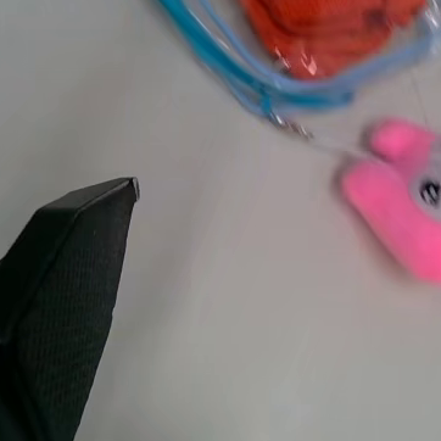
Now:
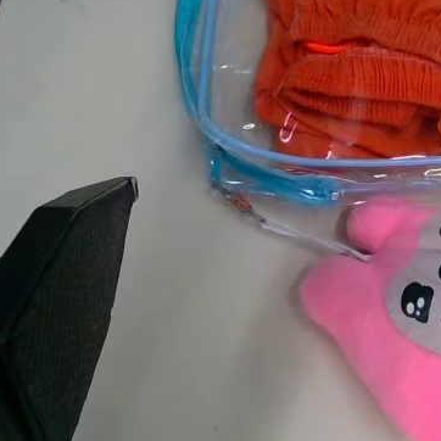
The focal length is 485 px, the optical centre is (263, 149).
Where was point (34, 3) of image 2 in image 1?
out of view
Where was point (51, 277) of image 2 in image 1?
on the gripper
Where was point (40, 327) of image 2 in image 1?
on the gripper
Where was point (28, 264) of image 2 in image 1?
on the gripper
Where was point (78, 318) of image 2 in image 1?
on the gripper
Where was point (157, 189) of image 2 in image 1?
out of view
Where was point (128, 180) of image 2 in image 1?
on the gripper
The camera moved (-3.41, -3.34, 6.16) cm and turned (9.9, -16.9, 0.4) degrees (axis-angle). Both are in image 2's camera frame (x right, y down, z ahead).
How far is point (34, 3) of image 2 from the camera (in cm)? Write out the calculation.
In image 1: out of view, so can't triangulate
Depth by eye ~ 31.2 cm
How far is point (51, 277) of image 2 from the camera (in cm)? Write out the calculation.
In image 1: it moves with the camera, so can't triangulate
Depth by eye ~ 6.4 cm
